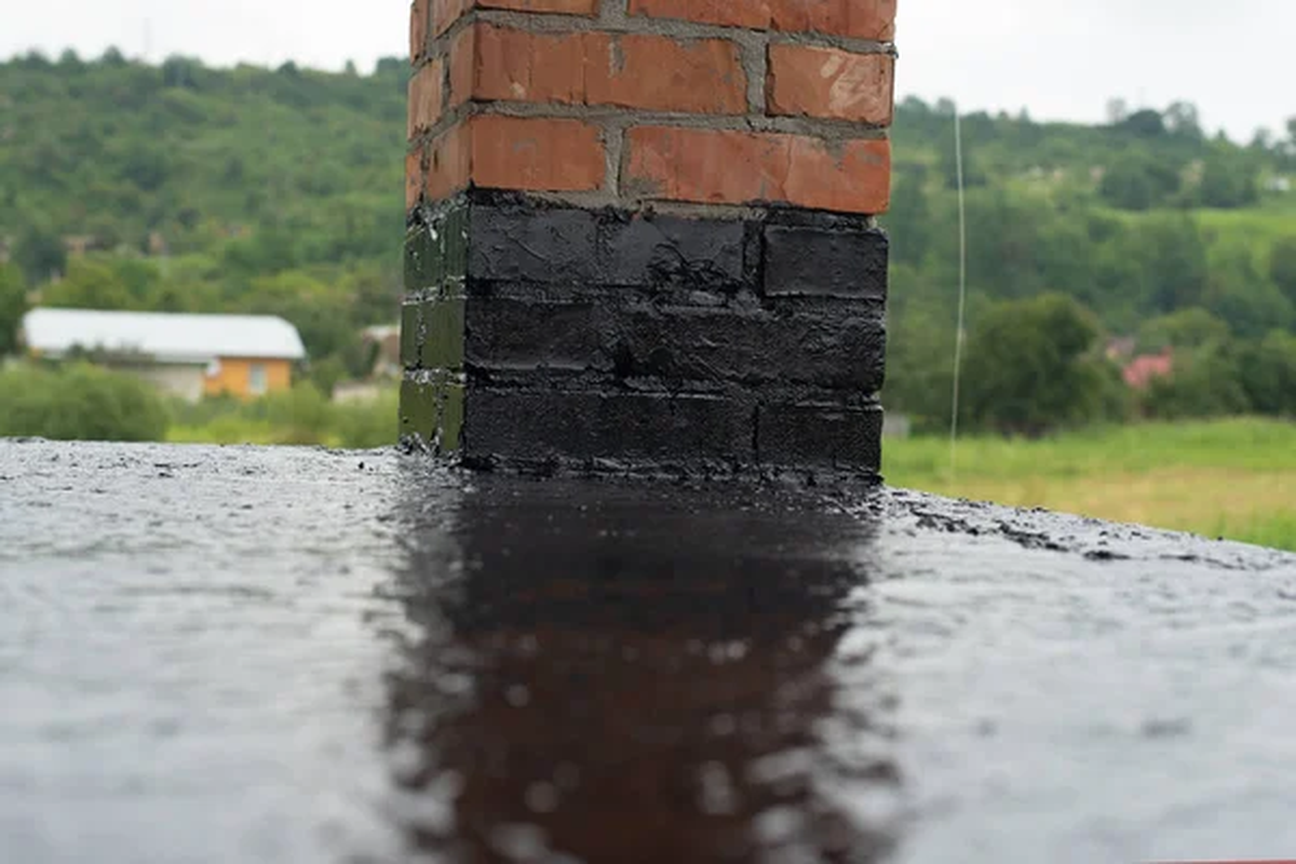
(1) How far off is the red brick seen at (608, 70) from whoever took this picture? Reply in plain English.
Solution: From the viewpoint of this photo, the red brick seen at (608, 70) is 175.7 cm away.
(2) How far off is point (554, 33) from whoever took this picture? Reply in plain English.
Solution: From the viewpoint of this photo, point (554, 33) is 175.8 cm away.
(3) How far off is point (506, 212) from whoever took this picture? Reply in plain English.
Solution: From the viewpoint of this photo, point (506, 212) is 175.8 cm away.
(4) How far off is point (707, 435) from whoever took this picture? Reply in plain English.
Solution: From the viewpoint of this photo, point (707, 435) is 176.3 cm away.
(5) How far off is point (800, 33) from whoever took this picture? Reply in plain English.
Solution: From the viewpoint of this photo, point (800, 33) is 176.5 cm away.
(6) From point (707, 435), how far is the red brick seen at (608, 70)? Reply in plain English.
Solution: A straight line from point (707, 435) to the red brick seen at (608, 70) would be 32.1 cm long.
